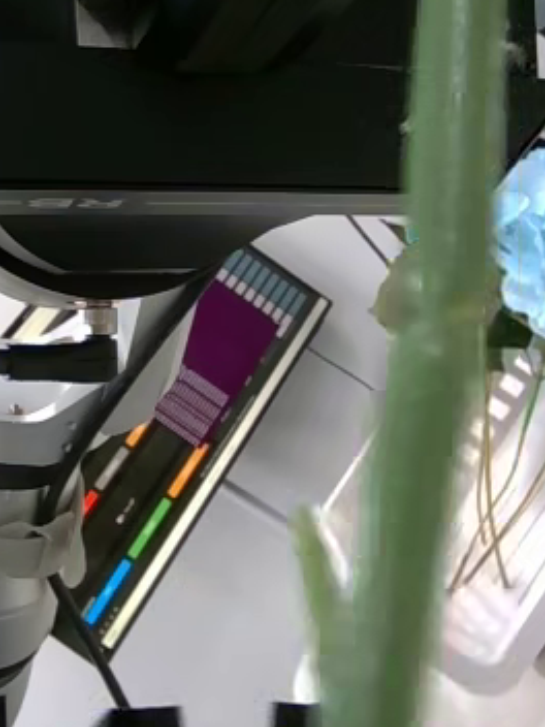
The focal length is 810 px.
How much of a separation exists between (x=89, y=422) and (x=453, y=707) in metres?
0.441

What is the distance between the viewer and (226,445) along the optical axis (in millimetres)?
2029

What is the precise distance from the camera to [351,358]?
7.730 ft

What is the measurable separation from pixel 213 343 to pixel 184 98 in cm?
200.3

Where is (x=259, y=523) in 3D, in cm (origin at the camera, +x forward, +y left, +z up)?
(239.3, 4.2, -46.3)

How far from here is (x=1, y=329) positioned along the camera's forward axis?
220.0 cm

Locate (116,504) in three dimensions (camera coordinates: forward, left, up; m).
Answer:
(1.893, 0.365, -0.329)

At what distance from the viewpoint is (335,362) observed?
234.9cm

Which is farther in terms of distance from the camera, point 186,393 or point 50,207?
point 186,393

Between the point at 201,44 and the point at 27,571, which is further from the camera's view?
the point at 27,571

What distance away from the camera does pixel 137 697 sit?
7.857 ft

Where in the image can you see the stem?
(418, 449)

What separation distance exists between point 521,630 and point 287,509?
1865mm

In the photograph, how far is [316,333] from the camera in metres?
2.338

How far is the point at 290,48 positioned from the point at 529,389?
697 millimetres

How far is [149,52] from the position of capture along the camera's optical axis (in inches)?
4.17

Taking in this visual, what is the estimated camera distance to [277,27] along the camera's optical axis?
10.1cm

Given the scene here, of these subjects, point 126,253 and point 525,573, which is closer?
point 126,253
